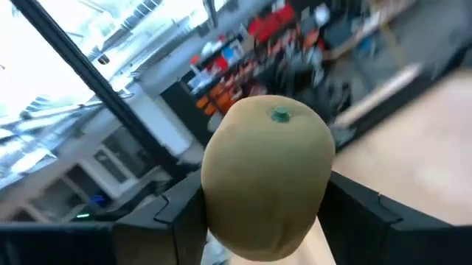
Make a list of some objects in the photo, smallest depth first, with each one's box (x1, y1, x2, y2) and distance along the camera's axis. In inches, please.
1. black metal pole: [11, 0, 185, 180], 19.4 in
2. orange storage bin: [217, 92, 232, 114], 99.6 in
3. orange storage bin: [204, 104, 216, 116], 106.1 in
4. orange storage bin: [196, 96, 209, 108], 107.1 in

